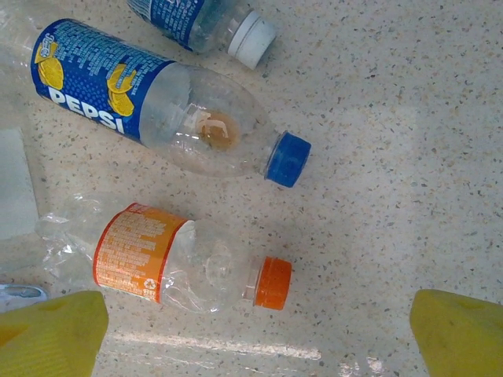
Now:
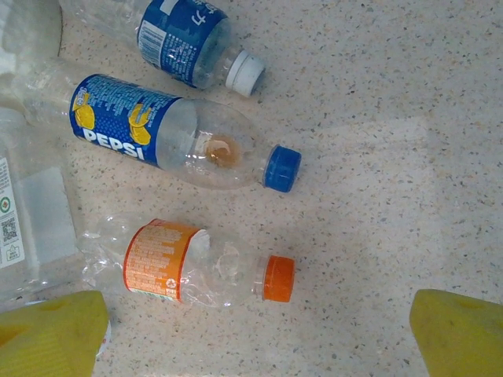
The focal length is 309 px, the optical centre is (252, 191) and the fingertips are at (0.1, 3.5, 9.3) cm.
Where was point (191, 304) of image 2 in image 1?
[171, 307]
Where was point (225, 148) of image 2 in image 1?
[222, 129]
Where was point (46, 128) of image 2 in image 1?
[1, 79]
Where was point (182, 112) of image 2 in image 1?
[175, 81]
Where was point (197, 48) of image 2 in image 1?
[199, 1]
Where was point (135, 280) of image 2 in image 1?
[107, 276]
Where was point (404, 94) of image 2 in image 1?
[430, 85]
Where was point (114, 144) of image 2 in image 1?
[87, 111]
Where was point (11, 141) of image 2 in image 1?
out of view
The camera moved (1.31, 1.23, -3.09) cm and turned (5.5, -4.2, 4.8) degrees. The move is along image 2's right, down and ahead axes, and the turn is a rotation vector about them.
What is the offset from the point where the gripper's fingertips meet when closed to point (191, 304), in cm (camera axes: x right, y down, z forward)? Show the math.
Match in image 1: (171, 307)
Lens distortion: small
With the camera's turn undone = (171, 307) rotated by (-5.5, 4.2, -4.8) degrees = (203, 346)
Parallax in y = 346 − 304 = 42 px
Pixels from centre = 346 − 191 = 155 px
Depth = (focal length × move down − pixels from centre × move ahead) ÷ parallax = (309 × 1.23 − 155 × (-3.09)) ÷ 42 = (380.07 − (-478.95)) ÷ 42 = 859.02 ÷ 42 = 20.5 cm
Right of the camera = (x − centre x) × depth ÷ focal length = (191 − 252) × 20.5 ÷ 309 = -4.0 cm
Down from the camera = (y − centre y) × depth ÷ focal length = (304 − 191) × 20.5 ÷ 309 = 7.5 cm
From the fingertips = (right, down, depth) − fingertips = (-4.0, 7.5, 20.5) − (0.1, 3.5, 9.3) = (-4.1, 4.0, 11.2) cm
If I closed now, would that point be between the fingertips? no
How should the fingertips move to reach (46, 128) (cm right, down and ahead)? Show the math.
Match in image 1: (1, 79)
Lens distortion: small
With the camera's turn undone = (1, 79) rotated by (-5.5, 4.2, -4.8) degrees = (36, 135)
Parallax in x = 36 − 46 = -10 px
Pixels from centre = 36 − 252 = -216 px
Depth = (focal length × move right − pixels from centre × move ahead) ÷ parallax = (309 × 1.31 − (-216) × (-3.09)) ÷ (-10) = (404.79 − 667.44) ÷ (-10) = -262.65 ÷ (-10) = 26.3 cm
Right of the camera ≈ -17.8 cm
Down from the camera ≈ -5.4 cm
From the fingertips = (right, down, depth) − fingertips = (-17.8, -5.4, 26.3) − (0.1, 3.5, 9.3) = (-17.9, -8.9, 17.0) cm
If I closed now, would that point be between the fingertips? no
